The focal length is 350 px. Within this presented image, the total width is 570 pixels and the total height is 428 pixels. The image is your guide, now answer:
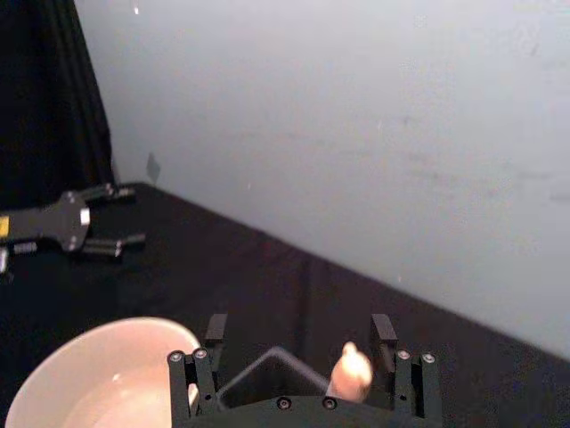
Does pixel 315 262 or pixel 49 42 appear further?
pixel 49 42

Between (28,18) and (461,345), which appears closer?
(461,345)

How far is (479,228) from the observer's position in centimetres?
38.0

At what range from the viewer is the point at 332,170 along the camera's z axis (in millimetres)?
486

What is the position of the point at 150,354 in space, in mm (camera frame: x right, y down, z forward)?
(-122, 128, 320)

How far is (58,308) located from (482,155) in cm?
52.7

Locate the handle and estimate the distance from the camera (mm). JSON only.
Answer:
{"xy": [351, 371], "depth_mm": 156}

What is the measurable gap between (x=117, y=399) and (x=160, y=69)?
1.920 ft

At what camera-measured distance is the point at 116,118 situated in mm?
867

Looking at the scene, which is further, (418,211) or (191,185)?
(191,185)

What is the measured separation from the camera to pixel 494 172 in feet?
1.15

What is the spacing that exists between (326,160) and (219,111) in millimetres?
229

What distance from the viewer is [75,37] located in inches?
32.14

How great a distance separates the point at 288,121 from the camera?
0.51 metres

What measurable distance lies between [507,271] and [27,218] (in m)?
0.51

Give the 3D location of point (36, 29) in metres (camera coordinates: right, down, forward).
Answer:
(-0.555, -0.416, 0.784)

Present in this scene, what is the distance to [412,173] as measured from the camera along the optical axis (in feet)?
1.34

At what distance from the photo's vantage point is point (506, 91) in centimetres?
32.2
